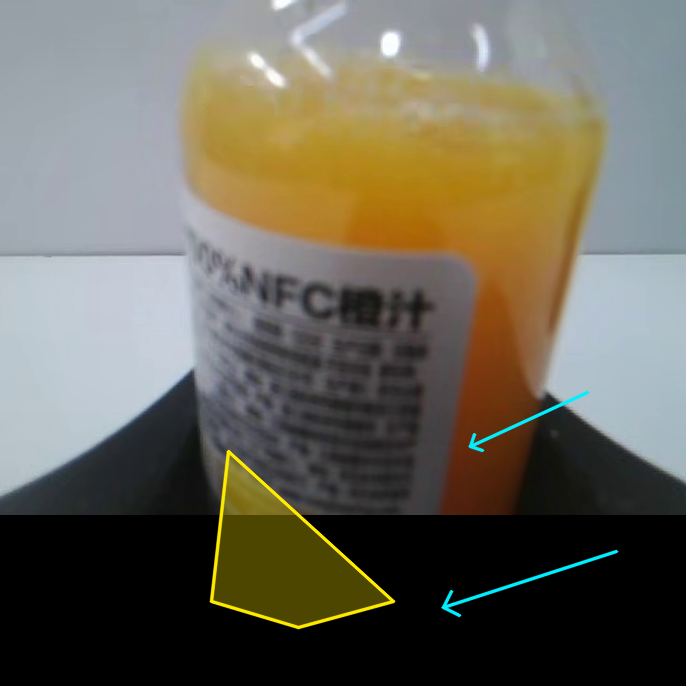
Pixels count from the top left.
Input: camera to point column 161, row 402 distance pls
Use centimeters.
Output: 9.0 centimeters.
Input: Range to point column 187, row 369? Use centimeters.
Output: 19.6 centimeters.
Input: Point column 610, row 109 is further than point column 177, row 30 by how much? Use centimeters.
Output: 6.0 centimeters.
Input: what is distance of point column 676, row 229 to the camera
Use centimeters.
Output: 34.2 centimeters.
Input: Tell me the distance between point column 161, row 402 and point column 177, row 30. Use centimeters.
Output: 19.4 centimeters.
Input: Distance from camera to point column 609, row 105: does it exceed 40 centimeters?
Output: No.
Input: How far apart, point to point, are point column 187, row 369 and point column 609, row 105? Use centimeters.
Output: 25.9 centimeters.
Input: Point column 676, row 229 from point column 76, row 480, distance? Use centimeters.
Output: 37.2 centimeters.
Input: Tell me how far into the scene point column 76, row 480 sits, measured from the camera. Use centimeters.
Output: 6.8 centimeters.
